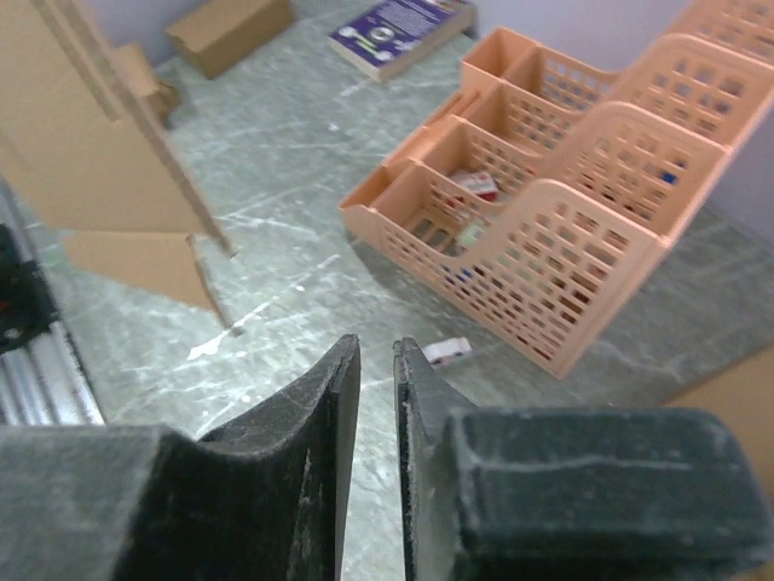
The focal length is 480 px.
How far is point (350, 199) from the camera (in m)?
0.58
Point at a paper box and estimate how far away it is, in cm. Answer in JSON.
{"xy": [160, 93], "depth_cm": 68.3}
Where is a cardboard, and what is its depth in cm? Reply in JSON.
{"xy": [213, 36], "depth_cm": 72.8}
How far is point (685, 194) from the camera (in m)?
0.32
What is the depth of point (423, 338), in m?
0.54
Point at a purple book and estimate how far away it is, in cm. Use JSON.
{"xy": [396, 30], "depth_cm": 73.9}
